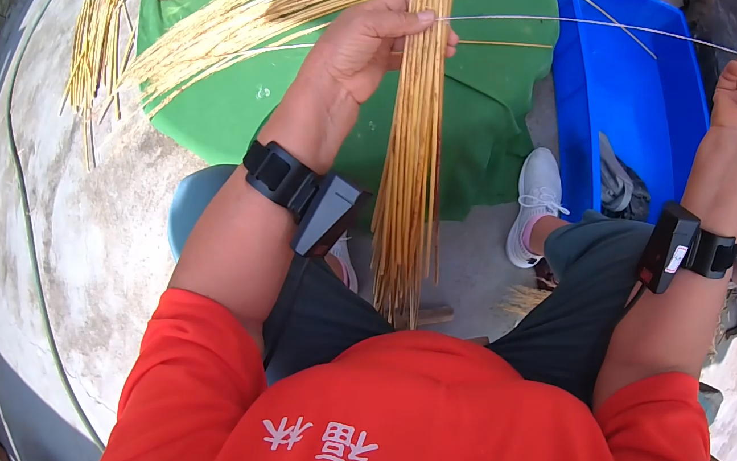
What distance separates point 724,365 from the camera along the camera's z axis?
0.644 metres

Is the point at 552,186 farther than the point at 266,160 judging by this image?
Yes

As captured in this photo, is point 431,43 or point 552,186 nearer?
point 431,43

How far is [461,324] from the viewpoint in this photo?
2.431ft

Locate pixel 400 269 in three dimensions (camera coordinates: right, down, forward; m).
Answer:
(0.037, 0.047, 0.415)

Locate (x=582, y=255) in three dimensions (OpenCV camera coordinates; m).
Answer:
(0.252, 0.030, 0.359)

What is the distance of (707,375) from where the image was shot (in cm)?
64.9

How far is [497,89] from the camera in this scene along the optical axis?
1.675ft

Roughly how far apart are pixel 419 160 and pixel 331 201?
11.6 centimetres

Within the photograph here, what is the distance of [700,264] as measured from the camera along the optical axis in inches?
6.93

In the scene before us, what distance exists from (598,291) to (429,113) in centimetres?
24.5

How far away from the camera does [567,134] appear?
0.660m

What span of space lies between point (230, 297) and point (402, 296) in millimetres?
250

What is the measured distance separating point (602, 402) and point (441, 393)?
6.45 inches

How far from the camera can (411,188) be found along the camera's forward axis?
345mm

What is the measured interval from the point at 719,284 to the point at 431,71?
1.007 feet

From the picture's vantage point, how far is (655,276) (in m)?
0.196

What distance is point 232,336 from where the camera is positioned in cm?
23.8

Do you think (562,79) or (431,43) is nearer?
(431,43)

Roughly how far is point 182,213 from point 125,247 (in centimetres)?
66.8

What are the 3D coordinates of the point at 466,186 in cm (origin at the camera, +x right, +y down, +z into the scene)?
(19.2, -8.7, 66.6)
